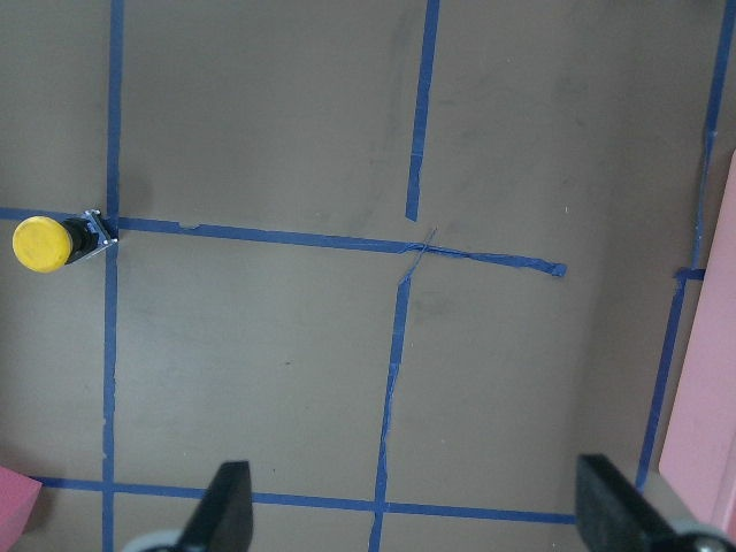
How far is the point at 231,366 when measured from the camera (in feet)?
1.505

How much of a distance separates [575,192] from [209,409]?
36.1 centimetres

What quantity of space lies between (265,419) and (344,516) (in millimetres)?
118

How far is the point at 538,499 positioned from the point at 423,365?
0.553 feet

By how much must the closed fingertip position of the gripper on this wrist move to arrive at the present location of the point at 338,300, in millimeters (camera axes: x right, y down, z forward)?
(-38, -39, 290)

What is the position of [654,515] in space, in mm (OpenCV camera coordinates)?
(61, 50, 113)

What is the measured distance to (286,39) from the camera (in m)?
0.414

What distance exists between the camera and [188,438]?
0.469 metres

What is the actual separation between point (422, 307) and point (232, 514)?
0.338 metres

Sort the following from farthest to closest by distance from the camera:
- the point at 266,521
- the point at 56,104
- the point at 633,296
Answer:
the point at 266,521 → the point at 633,296 → the point at 56,104

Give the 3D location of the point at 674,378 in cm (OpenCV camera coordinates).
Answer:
(26.9, 8.9, 46.9)

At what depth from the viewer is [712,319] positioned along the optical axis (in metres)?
0.434

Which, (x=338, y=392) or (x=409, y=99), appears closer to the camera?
(x=409, y=99)

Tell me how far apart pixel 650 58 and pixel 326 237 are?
29.5 cm

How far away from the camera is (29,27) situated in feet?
1.339

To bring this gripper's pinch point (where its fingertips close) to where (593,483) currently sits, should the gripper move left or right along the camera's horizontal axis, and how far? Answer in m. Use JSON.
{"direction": "right", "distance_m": 0.044}

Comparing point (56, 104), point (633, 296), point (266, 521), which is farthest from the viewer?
point (266, 521)

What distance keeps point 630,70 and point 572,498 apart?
373mm

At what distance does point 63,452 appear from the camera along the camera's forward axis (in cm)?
46.9

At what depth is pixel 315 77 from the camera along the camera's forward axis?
1.376 feet

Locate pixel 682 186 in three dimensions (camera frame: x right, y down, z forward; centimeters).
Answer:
(25.9, -7.6, 44.0)

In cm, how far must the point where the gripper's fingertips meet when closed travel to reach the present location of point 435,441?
33.0

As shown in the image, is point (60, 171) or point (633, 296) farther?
point (633, 296)

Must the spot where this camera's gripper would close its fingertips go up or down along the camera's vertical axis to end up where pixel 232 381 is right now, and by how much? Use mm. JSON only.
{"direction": "down", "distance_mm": 31}

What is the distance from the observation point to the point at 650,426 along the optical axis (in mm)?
477

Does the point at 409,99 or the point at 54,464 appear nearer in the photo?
the point at 409,99

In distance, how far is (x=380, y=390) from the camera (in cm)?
46.6
